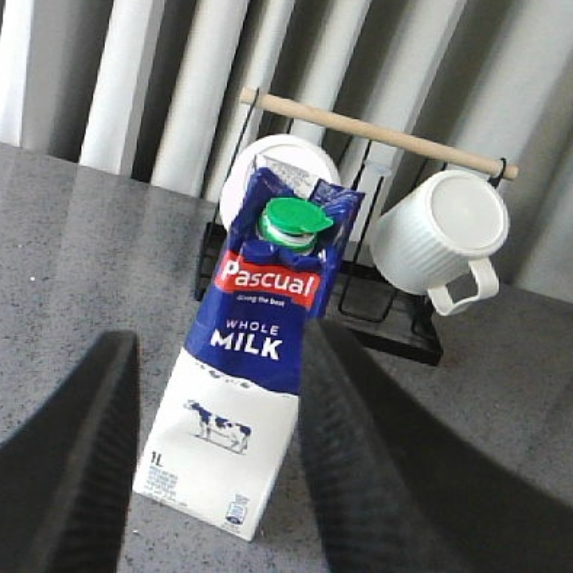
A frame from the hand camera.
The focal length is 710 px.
I need the width of the cup at pixel (x=441, y=234).
a: 17 cm b: 12 cm
=> b
What is the depth value of the cup at pixel (x=441, y=234)?
a: 102 cm b: 17 cm c: 30 cm d: 56 cm
=> d
